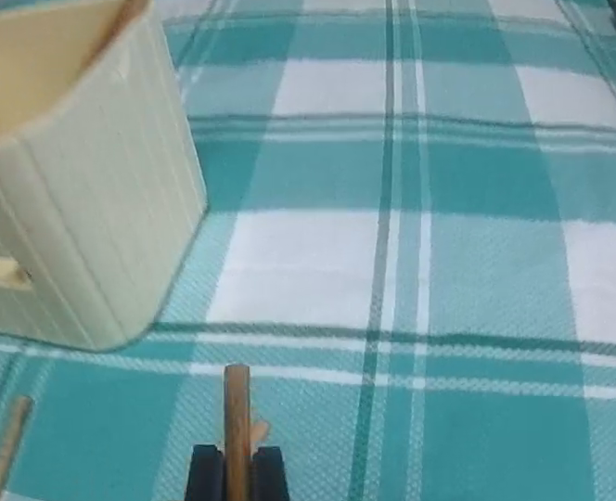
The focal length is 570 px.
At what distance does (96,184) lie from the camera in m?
0.205

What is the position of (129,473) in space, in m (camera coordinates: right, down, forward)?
(-0.071, 0.090, 0.209)

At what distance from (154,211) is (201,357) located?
7.0 cm

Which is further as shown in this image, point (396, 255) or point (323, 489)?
point (396, 255)

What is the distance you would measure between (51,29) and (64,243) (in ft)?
0.436

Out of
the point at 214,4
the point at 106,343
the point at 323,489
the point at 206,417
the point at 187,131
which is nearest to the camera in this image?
the point at 323,489

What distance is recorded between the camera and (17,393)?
0.235 meters

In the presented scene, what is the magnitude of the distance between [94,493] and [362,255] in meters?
0.166

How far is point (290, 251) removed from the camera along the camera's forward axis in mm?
287

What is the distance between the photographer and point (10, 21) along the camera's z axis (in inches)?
10.11

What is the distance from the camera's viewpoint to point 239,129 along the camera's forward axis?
366 mm

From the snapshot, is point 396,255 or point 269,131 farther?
point 269,131

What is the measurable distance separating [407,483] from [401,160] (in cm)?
19.1

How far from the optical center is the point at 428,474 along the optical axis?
20.3 centimetres

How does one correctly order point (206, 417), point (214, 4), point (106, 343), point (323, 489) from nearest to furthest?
point (323, 489) → point (206, 417) → point (106, 343) → point (214, 4)

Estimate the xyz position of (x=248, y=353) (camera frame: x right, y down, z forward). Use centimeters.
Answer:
(-2.6, 4.5, 24.6)

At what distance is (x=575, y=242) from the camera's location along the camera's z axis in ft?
0.913

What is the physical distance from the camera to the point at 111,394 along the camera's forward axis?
0.235 meters

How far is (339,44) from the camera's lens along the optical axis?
437mm

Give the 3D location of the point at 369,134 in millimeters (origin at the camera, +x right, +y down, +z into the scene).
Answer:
(39, -73, 350)

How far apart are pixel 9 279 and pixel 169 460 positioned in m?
0.105

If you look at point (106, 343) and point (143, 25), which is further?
point (106, 343)

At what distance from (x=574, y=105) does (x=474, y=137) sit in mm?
96
